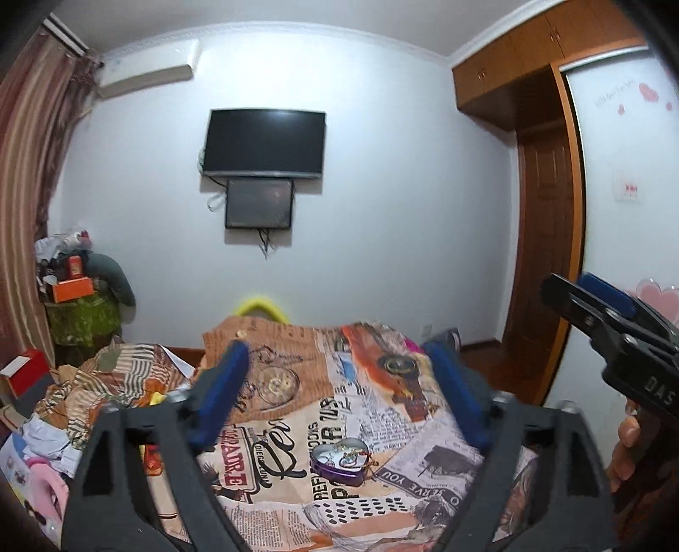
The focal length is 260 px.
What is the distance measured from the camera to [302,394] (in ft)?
2.167

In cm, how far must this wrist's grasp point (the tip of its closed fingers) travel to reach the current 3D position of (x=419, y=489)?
36.9

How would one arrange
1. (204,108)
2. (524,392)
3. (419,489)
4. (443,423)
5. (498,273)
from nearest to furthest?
(419,489) → (443,423) → (204,108) → (524,392) → (498,273)

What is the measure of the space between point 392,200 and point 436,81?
45.05 inches

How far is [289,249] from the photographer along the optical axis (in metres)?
1.555

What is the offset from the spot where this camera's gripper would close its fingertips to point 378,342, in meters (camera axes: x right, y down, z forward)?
(0.143, 0.225, 0.822)

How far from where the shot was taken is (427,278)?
1.820 meters

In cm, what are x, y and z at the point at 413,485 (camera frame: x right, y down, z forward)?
(11.7, 33.9, 30.2)

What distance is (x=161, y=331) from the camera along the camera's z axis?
1.424m

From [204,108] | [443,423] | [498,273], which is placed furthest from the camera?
[498,273]

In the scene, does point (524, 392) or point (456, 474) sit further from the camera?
point (524, 392)

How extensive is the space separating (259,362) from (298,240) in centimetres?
94.8

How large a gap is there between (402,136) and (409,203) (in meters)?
0.480

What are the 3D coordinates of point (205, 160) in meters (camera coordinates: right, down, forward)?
(-0.782, -0.658, 1.268)

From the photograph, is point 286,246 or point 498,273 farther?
point 498,273

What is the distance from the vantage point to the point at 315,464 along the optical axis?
13.63 inches

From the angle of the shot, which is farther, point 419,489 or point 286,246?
point 286,246

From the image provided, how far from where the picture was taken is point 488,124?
174.4cm

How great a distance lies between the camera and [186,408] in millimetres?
73

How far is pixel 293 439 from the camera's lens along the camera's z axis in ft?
1.453

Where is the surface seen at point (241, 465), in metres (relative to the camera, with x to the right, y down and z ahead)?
(-0.168, 0.326, 0.333)

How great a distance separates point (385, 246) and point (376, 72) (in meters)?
1.299

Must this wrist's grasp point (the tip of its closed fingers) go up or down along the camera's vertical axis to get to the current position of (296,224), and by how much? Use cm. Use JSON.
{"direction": "up", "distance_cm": 32.9}

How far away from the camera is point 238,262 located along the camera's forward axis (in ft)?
4.898

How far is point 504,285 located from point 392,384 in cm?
185.0

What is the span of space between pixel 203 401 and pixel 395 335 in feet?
3.211

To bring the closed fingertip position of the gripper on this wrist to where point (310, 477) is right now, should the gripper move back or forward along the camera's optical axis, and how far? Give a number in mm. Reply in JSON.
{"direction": "forward", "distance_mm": 203}
